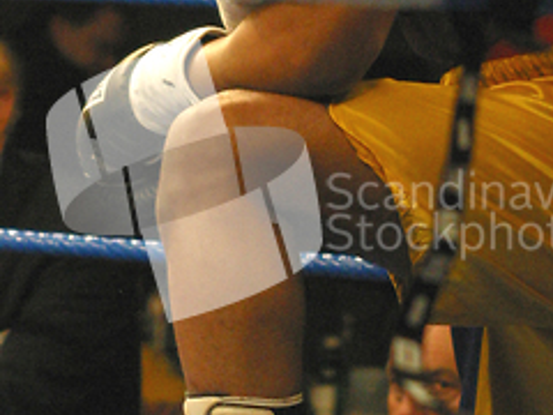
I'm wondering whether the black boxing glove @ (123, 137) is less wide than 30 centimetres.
Yep.
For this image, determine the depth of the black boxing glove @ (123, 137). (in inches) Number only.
81.4
